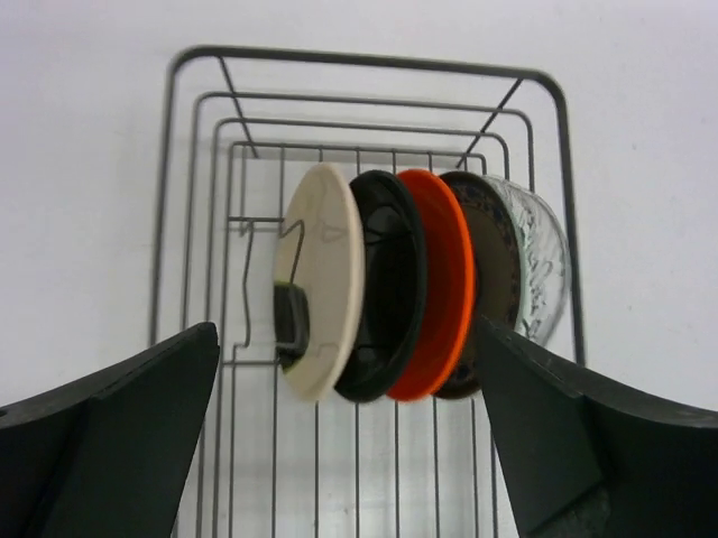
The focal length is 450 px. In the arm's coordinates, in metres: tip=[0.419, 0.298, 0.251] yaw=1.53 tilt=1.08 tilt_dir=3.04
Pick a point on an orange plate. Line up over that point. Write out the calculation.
Orange plate: at (450, 294)
Spot straight below the gripper: (334, 341)
Offset right in the image: about 0.062 m
Offset up in the image: about 0.025 m
Image right, in the arm's axes = (cos(yaw), sin(yaw)) = (cos(1.53), sin(1.53)) = (0.041, 0.999)
Image up, in the arm's axes = (-sin(yaw), cos(yaw)) = (-0.999, 0.041)
Move = offset right * image right + offset up * image up = 0.062 * (0.041, 0.999) + 0.025 * (-0.999, 0.041) = (-0.022, 0.063) m
Goal = tip + move = (0.419, 0.298) + (-0.022, 0.063) = (0.397, 0.361) m
Distance to move = sqrt((-0.022)^2 + 0.063^2) = 0.067 m
Lined up before the move (within 0.02 m)? 0.067 >= 0.02, so no
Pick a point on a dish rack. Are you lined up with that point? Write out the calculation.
Dish rack: at (285, 467)
Spot straight below the gripper: (334, 341)
Offset right in the image: about -0.032 m
Offset up in the image: about -0.090 m
Image right, in the arm's axes = (cos(yaw), sin(yaw)) = (cos(1.53), sin(1.53)) = (0.041, 0.999)
Image up, in the arm's axes = (-sin(yaw), cos(yaw)) = (-0.999, 0.041)
Move = offset right * image right + offset up * image up = -0.032 * (0.041, 0.999) + (-0.090) * (-0.999, 0.041) = (0.089, -0.036) m
Goal = tip + move = (0.419, 0.298) + (0.089, -0.036) = (0.508, 0.262) m
Distance to move = sqrt(0.089^2 + (-0.036)^2) = 0.096 m
Lined up (within 0.02 m)? 0.096 >= 0.02, so no
